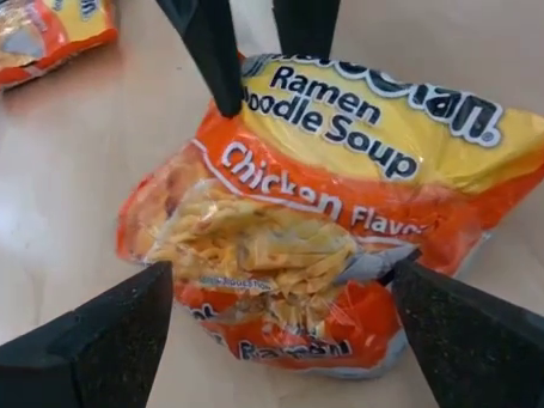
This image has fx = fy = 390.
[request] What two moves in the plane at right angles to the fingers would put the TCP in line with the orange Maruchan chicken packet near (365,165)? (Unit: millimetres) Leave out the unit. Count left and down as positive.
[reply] (-20, -31)
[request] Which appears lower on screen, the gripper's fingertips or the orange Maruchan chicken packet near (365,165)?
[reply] the gripper's fingertips
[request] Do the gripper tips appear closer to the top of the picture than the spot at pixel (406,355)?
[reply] yes
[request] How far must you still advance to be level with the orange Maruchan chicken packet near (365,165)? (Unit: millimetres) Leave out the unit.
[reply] 10
